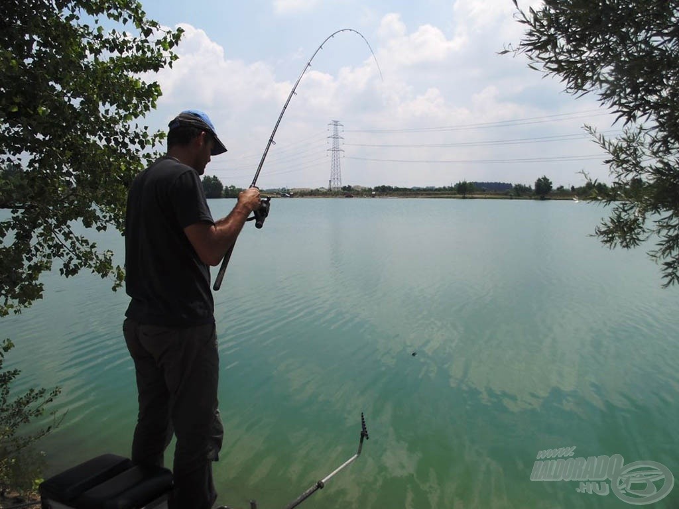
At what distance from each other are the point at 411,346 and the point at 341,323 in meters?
2.13

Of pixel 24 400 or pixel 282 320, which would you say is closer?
pixel 24 400

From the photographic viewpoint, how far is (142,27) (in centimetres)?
432

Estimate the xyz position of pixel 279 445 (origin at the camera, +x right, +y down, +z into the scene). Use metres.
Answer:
(-0.81, 2.58, 6.31)

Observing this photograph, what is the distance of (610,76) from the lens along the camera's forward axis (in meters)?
2.86

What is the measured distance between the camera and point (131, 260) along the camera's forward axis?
2.67 m

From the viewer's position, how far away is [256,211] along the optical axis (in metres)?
3.25

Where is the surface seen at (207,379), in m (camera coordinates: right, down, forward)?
(-0.74, 0.71, 2.64)

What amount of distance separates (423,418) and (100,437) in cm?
460

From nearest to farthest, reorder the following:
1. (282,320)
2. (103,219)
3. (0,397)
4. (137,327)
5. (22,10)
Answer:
(137,327) → (22,10) → (103,219) → (0,397) → (282,320)

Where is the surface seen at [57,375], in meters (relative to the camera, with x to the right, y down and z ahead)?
(-4.94, 2.12, 8.18)

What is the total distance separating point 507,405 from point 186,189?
21.6 feet

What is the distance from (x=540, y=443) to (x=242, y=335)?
21.2ft

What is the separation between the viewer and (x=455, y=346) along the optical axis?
999 cm

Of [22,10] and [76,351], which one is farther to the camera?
[76,351]

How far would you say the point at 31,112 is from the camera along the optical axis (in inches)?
137

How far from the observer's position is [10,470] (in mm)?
4094

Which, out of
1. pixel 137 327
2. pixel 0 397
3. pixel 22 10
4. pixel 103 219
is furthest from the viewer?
pixel 0 397

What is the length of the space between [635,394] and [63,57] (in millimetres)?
9002

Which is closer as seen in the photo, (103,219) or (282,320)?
(103,219)

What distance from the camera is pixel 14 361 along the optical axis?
8.75 m

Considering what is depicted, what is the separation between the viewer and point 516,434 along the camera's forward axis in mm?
6562

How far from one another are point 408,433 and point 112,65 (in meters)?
5.69
